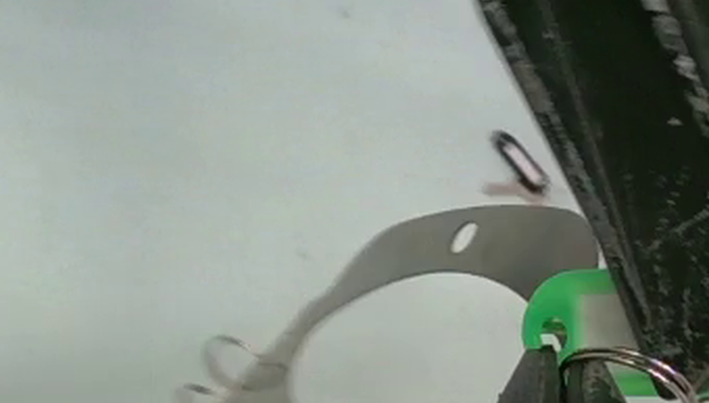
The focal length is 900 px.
> What's nearer the camera in this picture, pixel (589, 122) or pixel (288, 11)? Format: JSON
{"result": "pixel (589, 122)"}
> What depth does the camera see pixel (447, 130) at, in cm? Format: JSON
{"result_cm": 55.7}
> What depth does the camera see pixel (211, 136) at, in cm? Format: JSON
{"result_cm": 45.8}
> What's the distance from my viewpoint to pixel (643, 324), in cm? Format: JSON
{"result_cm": 14.0}
> i need the depth for pixel (693, 40)
In cm, please. Format: JSON
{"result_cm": 12.7}
> depth from camera for pixel (547, 335)
In cm, please. Format: JSON
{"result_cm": 15.8}
